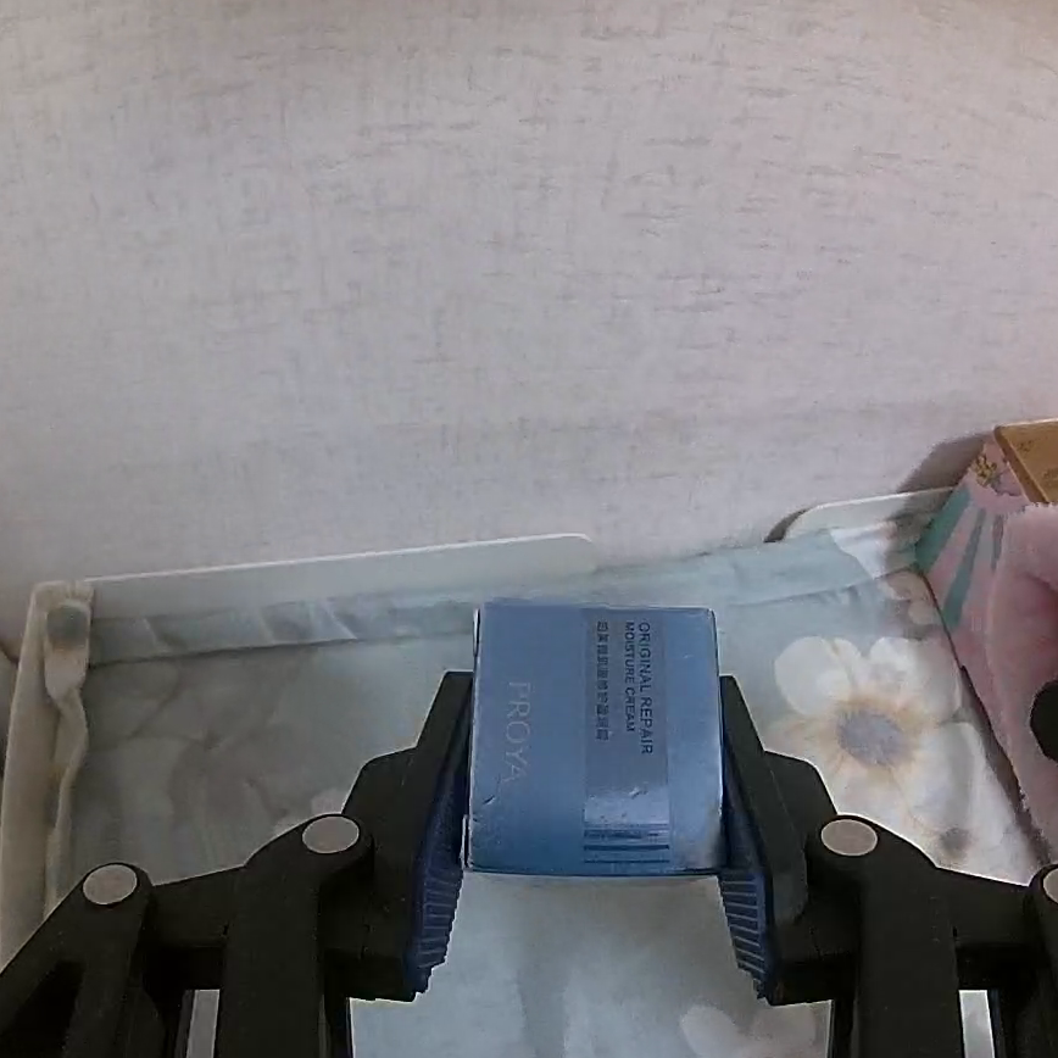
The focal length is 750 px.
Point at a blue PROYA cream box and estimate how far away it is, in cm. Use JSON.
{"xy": [592, 759], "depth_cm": 10.1}
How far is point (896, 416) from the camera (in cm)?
33.9
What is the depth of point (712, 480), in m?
0.34
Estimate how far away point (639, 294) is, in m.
0.26
